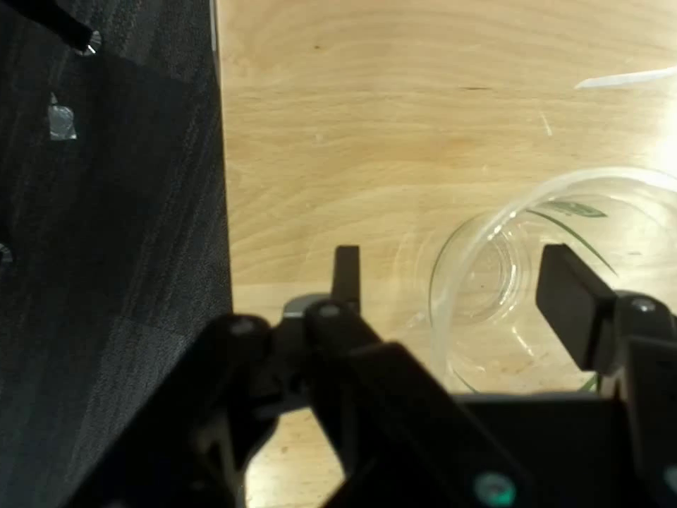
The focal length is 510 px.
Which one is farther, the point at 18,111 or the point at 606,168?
the point at 18,111

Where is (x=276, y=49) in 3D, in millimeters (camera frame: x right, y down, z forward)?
(-26, -87, 220)

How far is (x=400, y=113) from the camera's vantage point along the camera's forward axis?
8.98 inches

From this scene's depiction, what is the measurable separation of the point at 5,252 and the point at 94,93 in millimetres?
361

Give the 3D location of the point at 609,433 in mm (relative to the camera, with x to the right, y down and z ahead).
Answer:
(46, 31, 84)

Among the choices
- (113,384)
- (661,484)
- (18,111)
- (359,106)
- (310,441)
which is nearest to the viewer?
(661,484)

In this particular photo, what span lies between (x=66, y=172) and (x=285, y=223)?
3.283 feet

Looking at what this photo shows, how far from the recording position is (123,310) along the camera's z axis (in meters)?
1.126

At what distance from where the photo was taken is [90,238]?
43.20 inches

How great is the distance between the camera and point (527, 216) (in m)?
0.240

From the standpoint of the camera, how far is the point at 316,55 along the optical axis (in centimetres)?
22.2

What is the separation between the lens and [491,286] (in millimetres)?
244

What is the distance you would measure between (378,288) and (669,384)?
16.0 cm

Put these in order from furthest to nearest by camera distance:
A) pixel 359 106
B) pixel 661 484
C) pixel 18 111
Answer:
1. pixel 18 111
2. pixel 359 106
3. pixel 661 484

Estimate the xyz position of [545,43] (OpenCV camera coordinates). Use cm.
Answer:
(9.5, -9.6, 22.8)

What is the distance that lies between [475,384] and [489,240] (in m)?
0.073

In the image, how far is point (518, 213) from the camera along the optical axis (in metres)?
0.239

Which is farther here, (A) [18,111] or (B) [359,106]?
(A) [18,111]

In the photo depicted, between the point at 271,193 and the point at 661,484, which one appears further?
the point at 271,193

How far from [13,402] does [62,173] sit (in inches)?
19.41

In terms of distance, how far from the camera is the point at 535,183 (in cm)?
23.8

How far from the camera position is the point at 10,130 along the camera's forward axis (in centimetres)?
105.6

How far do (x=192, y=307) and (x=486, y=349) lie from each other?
0.969 meters
